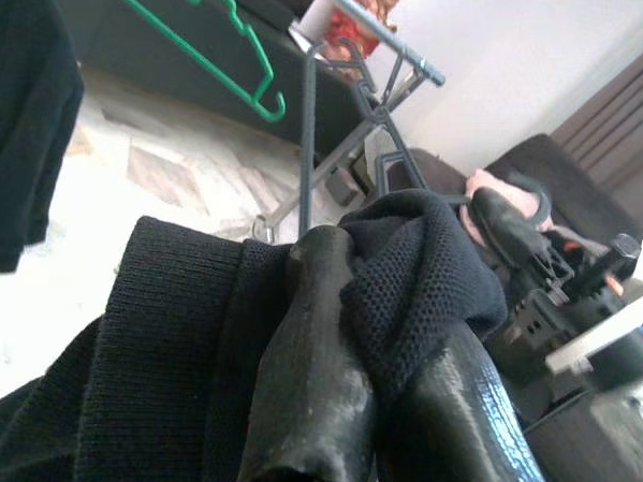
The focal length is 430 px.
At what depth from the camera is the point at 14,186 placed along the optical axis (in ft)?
1.33

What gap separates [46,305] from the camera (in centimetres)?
88.1

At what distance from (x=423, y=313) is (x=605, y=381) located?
0.24 m

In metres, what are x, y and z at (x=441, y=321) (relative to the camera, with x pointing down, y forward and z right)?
(0.011, 0.061, 0.017)

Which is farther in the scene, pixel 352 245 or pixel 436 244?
pixel 352 245

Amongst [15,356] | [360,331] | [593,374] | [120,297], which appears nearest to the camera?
[360,331]

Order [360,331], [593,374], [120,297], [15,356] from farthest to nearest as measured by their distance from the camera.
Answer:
[15,356], [593,374], [120,297], [360,331]

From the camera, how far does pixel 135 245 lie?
0.09m

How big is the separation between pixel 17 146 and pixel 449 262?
446 mm

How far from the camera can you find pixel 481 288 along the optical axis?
70 millimetres

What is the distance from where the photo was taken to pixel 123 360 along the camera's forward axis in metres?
0.08

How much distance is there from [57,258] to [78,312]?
0.15 meters

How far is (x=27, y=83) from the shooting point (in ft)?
1.20

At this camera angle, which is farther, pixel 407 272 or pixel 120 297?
pixel 120 297

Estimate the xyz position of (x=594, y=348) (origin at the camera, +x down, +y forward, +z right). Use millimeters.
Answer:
(61, 239, 154)

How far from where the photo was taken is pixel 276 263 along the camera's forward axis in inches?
4.03

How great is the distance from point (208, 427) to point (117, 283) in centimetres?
3.4

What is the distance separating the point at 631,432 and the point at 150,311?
0.869ft

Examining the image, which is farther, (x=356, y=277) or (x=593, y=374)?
(x=593, y=374)

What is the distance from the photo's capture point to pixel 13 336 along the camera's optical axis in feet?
2.67

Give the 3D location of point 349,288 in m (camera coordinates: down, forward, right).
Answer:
(0.007, 0.068, 0.005)

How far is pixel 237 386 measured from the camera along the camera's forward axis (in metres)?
0.09

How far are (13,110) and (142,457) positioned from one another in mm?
412
